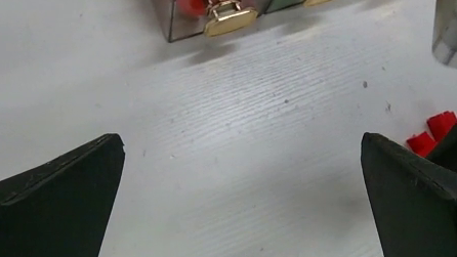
How far is it from the fingertips to the containers at (193, 24)? Reply in plain English.
Measured from the fingertips, the containers at (193, 24) are 0.154 meters away.
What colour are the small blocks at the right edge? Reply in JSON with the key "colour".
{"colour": "red"}
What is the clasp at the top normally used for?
A clasp is normally used to hold a lid or box closed.
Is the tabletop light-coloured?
Yes, the tabletop is light-coloured.
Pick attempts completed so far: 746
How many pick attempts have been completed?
So far, 746 pick attempts have been completed.
